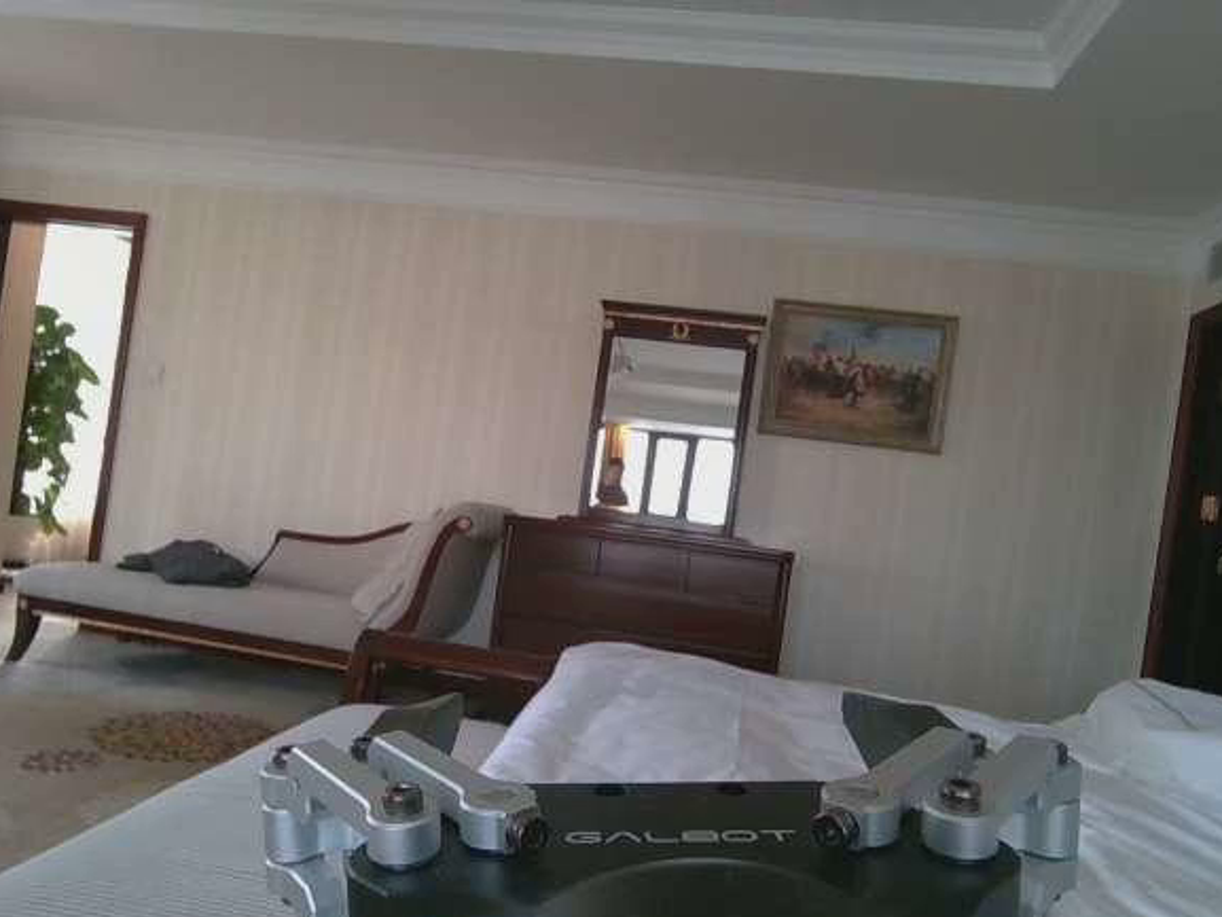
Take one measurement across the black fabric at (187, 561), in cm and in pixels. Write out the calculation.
Real size ≈ 53.5 cm
Edge pixels: (124, 558), (244, 565)
Apparent size = √((244 − 124)² + (565 − 558)²) = 120 px
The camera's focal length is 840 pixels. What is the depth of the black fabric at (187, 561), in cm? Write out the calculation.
Depth = focal length × real size ÷ apparent size = 840 × 53.5 ÷ 120 = 374.5 cm
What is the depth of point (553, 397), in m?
3.784
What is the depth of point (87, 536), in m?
4.343
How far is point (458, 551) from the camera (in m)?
3.195
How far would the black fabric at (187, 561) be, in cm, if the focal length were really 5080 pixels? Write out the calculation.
Depth = focal length × real size ÷ apparent size = 5080 × 53.5 ÷ 120 = 2264.8 cm
